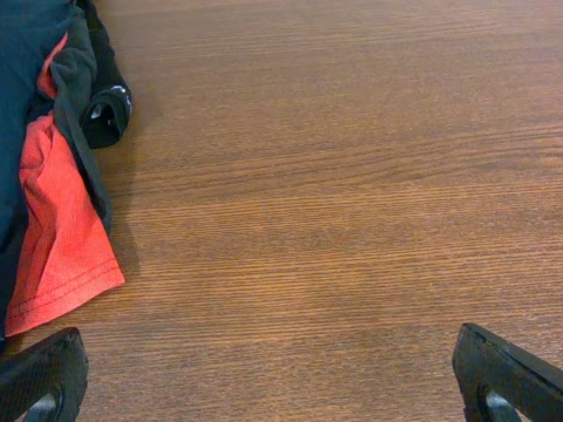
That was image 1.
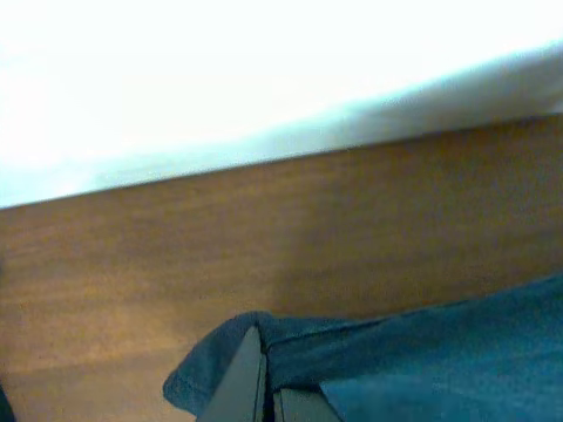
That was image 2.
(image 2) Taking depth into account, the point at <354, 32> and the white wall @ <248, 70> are three inches apart.
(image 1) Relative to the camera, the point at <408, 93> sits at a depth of twelve inches.
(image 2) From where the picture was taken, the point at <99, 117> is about ten inches away.
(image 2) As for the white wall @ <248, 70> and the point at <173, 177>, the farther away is the point at <173, 177>.
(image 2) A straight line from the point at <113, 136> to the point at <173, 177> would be three inches long.
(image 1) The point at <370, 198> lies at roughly ten inches from the camera.
